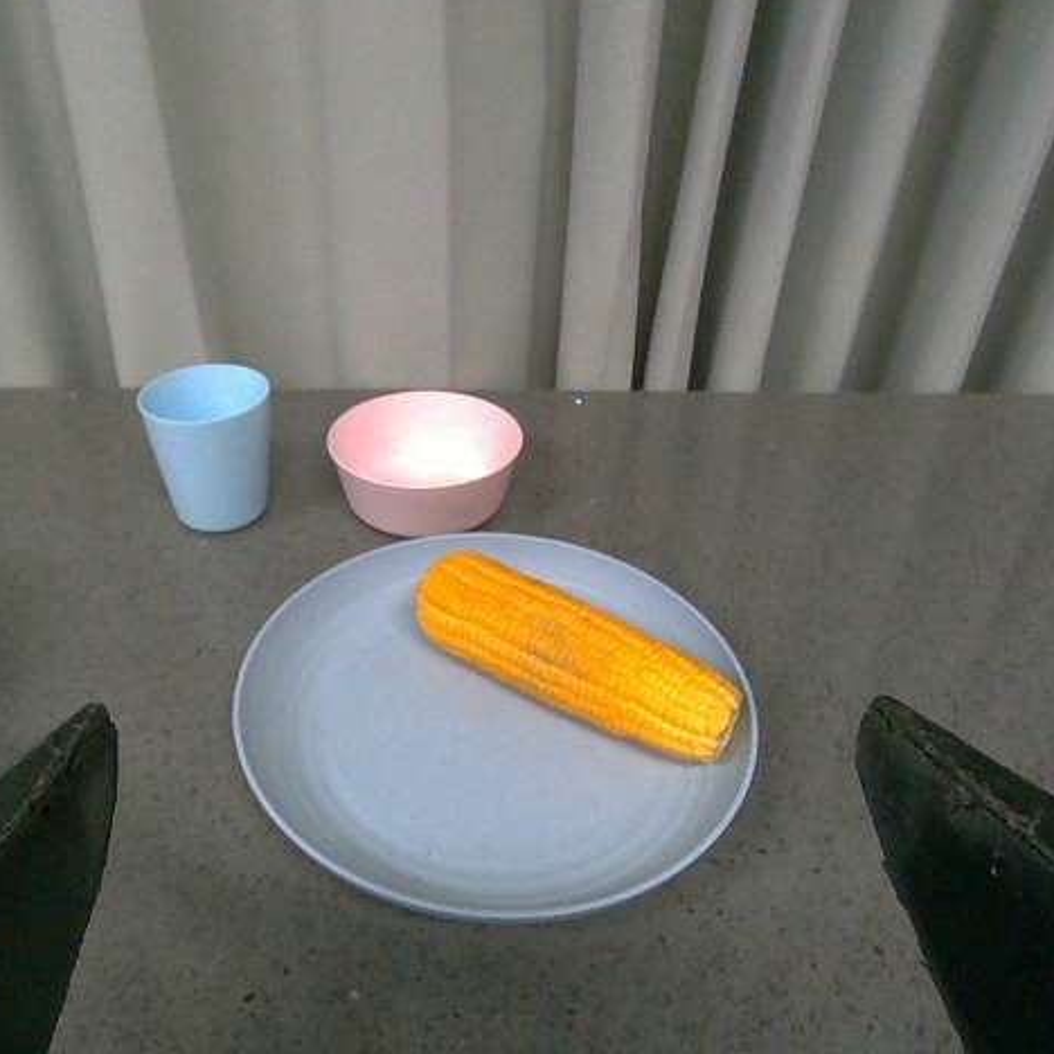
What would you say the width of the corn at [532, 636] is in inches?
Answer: 1.9
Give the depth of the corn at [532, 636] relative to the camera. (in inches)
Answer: 15.7
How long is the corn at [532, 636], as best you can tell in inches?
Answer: 6.0
